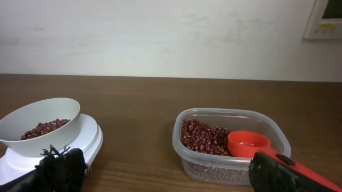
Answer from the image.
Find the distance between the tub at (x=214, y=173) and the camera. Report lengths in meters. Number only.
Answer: 0.248
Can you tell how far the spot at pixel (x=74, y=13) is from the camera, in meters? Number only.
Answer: 0.571
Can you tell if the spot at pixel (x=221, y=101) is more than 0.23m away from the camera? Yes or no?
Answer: yes
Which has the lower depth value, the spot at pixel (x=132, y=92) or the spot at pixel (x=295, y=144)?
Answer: spot at pixel (x=295, y=144)
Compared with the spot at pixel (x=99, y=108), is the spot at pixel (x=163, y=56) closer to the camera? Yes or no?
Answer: no
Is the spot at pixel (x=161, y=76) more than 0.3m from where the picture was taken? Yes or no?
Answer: yes
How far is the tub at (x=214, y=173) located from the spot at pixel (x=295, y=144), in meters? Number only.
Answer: 0.201
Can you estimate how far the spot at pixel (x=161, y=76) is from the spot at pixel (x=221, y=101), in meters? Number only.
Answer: 0.253
